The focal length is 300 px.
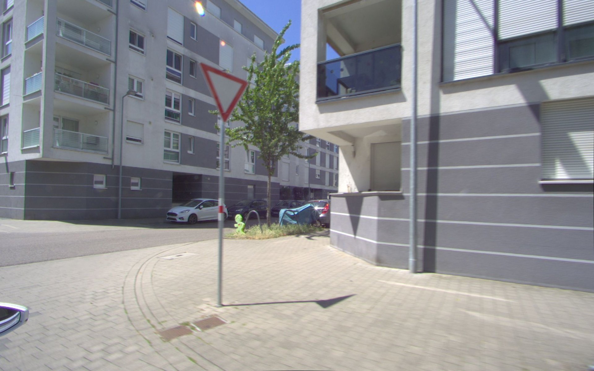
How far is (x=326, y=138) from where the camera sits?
8.52m

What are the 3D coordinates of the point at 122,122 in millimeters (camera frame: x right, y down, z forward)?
(-10712, -4067, 18619)

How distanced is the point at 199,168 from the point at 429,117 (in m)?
20.5

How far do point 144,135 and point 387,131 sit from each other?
56.0 ft

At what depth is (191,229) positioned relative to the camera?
1435 centimetres

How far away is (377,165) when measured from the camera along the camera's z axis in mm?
9273

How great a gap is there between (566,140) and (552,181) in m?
0.69

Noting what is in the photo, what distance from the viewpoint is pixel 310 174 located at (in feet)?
146

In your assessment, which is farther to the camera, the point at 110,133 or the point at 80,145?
the point at 110,133

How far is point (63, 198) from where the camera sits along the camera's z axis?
16.7 m

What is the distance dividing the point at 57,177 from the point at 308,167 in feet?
102

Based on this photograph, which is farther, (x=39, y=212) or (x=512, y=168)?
(x=39, y=212)

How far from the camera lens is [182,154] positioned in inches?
884

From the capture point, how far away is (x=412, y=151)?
6.24m

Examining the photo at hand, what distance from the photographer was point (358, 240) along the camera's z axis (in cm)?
740

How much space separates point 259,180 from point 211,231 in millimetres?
16517

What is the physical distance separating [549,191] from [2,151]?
26.3 meters

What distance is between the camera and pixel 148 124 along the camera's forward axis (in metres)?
20.1

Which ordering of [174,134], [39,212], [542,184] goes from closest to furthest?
1. [542,184]
2. [39,212]
3. [174,134]

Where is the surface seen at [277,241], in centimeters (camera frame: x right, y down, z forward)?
(-66, 163, 1019)

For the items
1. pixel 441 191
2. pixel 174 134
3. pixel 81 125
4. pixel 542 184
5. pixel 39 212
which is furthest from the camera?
pixel 174 134

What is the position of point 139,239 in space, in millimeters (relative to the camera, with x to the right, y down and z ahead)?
(-5580, 1633, 10742)
